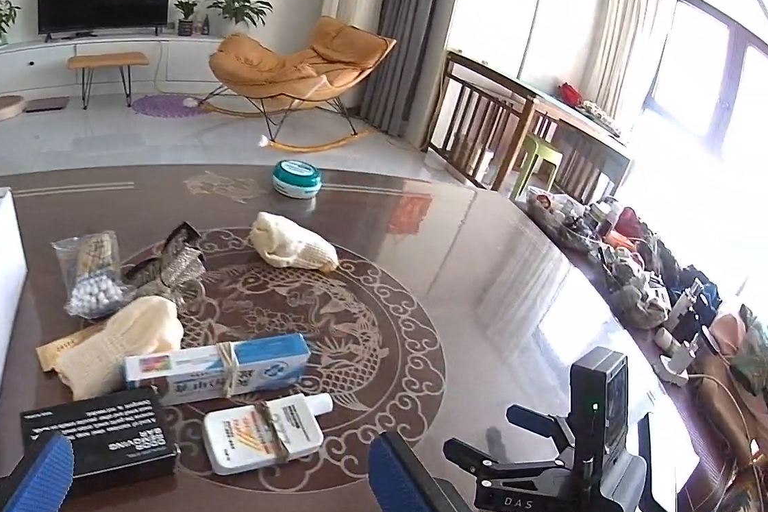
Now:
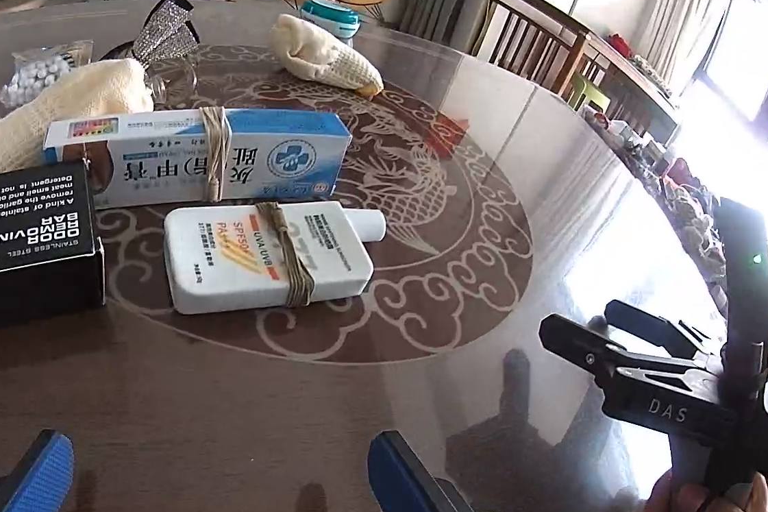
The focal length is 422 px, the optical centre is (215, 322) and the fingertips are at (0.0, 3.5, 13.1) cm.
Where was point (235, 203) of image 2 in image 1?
[241, 401]
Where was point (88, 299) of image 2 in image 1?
[166, 470]
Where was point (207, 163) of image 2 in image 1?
[224, 380]
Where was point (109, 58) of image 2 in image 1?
[147, 288]
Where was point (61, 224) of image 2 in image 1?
[152, 436]
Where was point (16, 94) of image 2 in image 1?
[77, 306]
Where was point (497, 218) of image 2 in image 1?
[418, 367]
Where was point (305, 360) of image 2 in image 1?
[287, 492]
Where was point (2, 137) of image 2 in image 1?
[90, 360]
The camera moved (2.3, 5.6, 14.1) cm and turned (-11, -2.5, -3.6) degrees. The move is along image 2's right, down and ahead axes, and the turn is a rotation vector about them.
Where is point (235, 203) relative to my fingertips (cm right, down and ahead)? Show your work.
Same point in image 1: (241, 401)
Lens distortion: small
With the camera's turn undone = (241, 401) rotated by (11, 2.5, 3.6) degrees = (257, 321)
Shift in y = 321 - 203 = 118 px
Pixels from centre = 321 - 322 = -1 px
Depth = (focal length * move down - pixels from centre * move ahead) / shift = (422 * 5.6 - (-1) * 14.1) / 118 = (2363.2 - (-14.1)) / 118 = 2377.3 / 118 = 20.1 cm
Right of the camera = (x - centre x) * depth / focal length = (235 - 215) * 20.1 / 422 = 1.0 cm
Down from the camera = (y - centre y) * depth / focal length = (203 - 322) * 20.1 / 422 = -5.7 cm
From the fingertips = (right, down, depth) - fingertips = (1.0, -5.7, 20.1) - (0.0, 3.5, 13.1) = (1.0, -9.2, 7.0) cm
Between the fingers? no
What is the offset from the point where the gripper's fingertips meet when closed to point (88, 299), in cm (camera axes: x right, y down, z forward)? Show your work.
Same point in image 1: (166, 470)
Lens distortion: small
With the camera's turn undone = (166, 470) rotated by (11, 2.5, 3.6) degrees = (180, 381)
Shift in x = 180 - 88 = 92 px
Pixels from centre = 180 - 215 = -35 px
Depth = (focal length * move right - pixels from centre * move ahead) / shift = (422 * 2.3 - (-35) * 14.1) / 92 = (970.6 - (-493.5)) / 92 = 1464.1 / 92 = 15.9 cm
Right of the camera = (x - centre x) * depth / focal length = (88 - 215) * 15.9 / 422 = -4.8 cm
Down from the camera = (y - centre y) * depth / focal length = (299 - 322) * 15.9 / 422 = -0.9 cm
From the fingertips = (right, down, depth) - fingertips = (-4.8, -0.9, 15.9) - (0.0, 3.5, 13.1) = (-4.8, -4.4, 2.8) cm
Between the fingers? no
